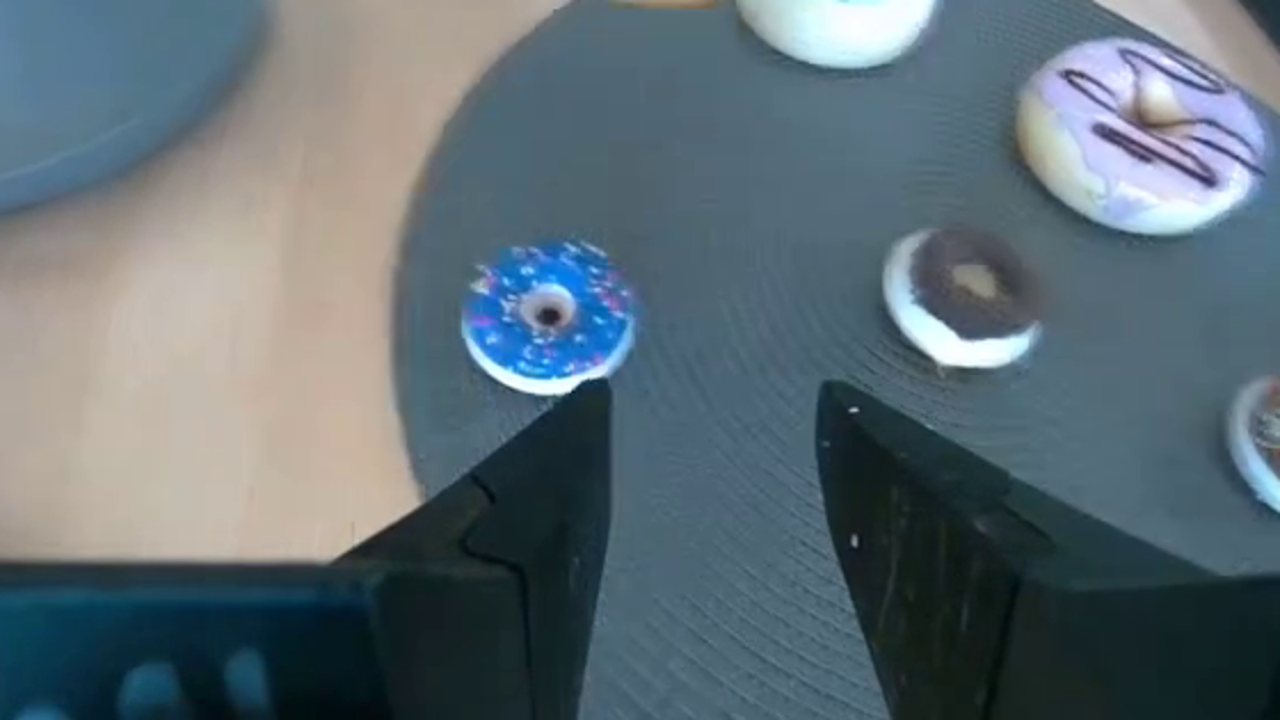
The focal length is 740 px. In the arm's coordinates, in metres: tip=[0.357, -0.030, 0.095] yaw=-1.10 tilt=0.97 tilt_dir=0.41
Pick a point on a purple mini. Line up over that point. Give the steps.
Purple mini: pixel (1096, 152)
Going straight down, the gripper lands at: (655, 605)
Error right in the image: about 0.153 m
Error up in the image: about 0.148 m
Image right, in the arm's axes = (cos(yaw), sin(yaw)) = (cos(-1.10), sin(-1.10)) = (0.454, -0.891)
Image up, in the arm's axes = (-sin(yaw), cos(yaw)) = (0.891, 0.454)
Move = error right * image right + error up * image up = 0.153 * (0.454, -0.891) + 0.148 * (0.891, 0.454) = (0.201, -0.069) m
New position = tip + move = (0.357, -0.030) + (0.201, -0.069) = (0.558, -0.099) m
Length of the move = sqrt(0.201^2 + (-0.069)^2) = 0.213 m
Lined up already (within 0.02 m)? 0.213 >= 0.02, so no
